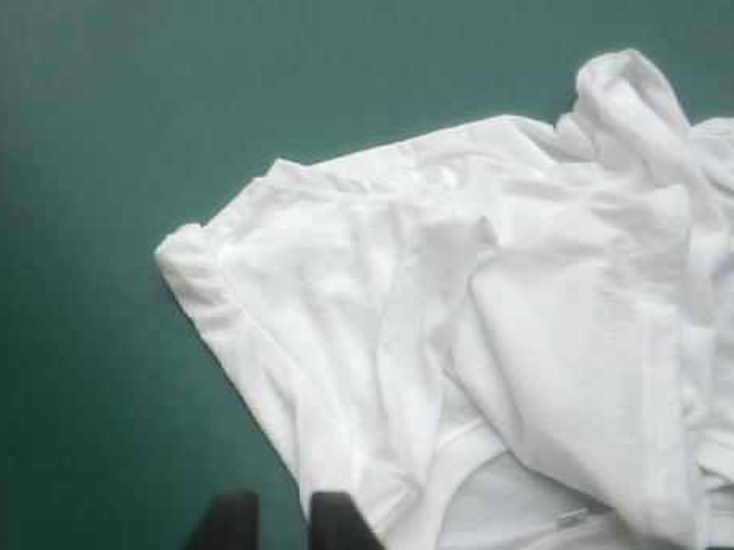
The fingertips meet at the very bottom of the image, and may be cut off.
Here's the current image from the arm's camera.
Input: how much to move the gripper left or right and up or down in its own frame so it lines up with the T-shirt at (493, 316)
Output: 4.7 inches right and 2.8 inches down
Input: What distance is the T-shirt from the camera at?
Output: 17.3 inches
